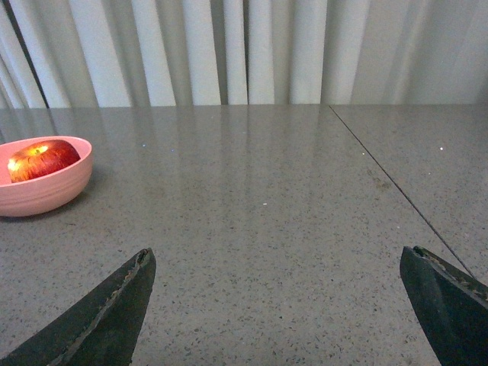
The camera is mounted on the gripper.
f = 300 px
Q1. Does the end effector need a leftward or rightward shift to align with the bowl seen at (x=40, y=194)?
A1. left

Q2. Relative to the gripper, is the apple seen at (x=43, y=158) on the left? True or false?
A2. true

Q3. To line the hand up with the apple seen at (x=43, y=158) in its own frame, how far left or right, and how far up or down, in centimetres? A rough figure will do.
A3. left 23 centimetres, down 7 centimetres

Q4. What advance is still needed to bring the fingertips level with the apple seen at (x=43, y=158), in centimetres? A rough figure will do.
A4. 23 centimetres

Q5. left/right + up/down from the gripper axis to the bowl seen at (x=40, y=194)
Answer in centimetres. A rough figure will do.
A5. left 21 centimetres, down 9 centimetres

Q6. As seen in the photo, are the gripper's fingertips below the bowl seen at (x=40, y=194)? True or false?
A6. true

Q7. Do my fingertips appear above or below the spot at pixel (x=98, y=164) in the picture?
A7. below

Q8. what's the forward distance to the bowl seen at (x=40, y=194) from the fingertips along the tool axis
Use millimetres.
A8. 179 millimetres

